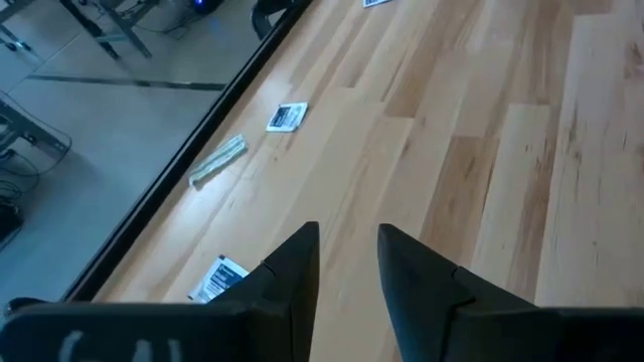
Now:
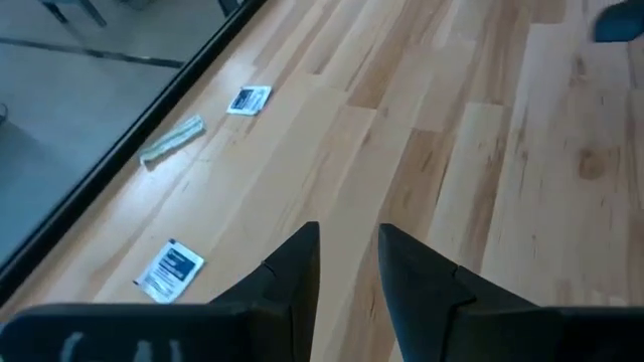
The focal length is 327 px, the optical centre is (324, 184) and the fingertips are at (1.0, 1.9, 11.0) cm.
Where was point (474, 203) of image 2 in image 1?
[524, 209]
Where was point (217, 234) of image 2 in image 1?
[263, 250]
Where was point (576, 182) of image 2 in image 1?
[640, 181]
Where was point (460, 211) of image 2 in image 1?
[510, 218]
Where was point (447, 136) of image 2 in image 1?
[490, 140]
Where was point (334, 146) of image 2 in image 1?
[372, 158]
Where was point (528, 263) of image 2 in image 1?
[591, 272]
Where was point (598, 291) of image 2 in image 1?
out of view
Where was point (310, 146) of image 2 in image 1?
[348, 159]
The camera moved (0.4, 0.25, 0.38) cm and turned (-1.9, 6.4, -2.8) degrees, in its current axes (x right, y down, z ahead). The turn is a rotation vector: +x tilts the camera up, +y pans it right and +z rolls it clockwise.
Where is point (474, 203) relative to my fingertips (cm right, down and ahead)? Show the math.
Match in image 1: (524, 209)
Lens distortion: small
With the camera's turn undone = (524, 209) rotated by (1.9, -6.4, 2.8) degrees = (475, 205)
Shift in y = 205 - 203 = 2 px, too small to triangulate
Depth by eye: about 27.5 cm
Right of the camera = (x - centre x) * depth / focal length = (474 - 324) * 27.5 / 327 = 12.6 cm
Down from the camera = (y - centre y) * depth / focal length = (203 - 184) * 27.5 / 327 = 1.6 cm
From the fingertips = (right, down, depth) - fingertips = (12.6, 1.6, 27.5) - (1.0, 1.9, 11.0) = (11.6, -0.3, 16.5) cm
Is that point where the fingertips would close? no
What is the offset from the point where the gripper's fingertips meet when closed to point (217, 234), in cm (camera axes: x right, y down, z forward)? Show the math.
Match in image 1: (263, 250)
Lens distortion: small
With the camera's turn undone = (263, 250) rotated by (1.9, -6.4, 2.8) degrees = (222, 236)
Shift in x = 222 - 217 = 5 px, too small to triangulate
Depth by eye: about 31.4 cm
Right of the camera = (x - centre x) * depth / focal length = (217 - 324) * 31.4 / 327 = -10.3 cm
Down from the camera = (y - centre y) * depth / focal length = (234 - 184) * 31.4 / 327 = 4.8 cm
From the fingertips = (right, down, depth) - fingertips = (-10.3, 4.8, 31.4) - (1.0, 1.9, 11.0) = (-11.3, 2.9, 20.4) cm
Is that point where the fingertips would close? no
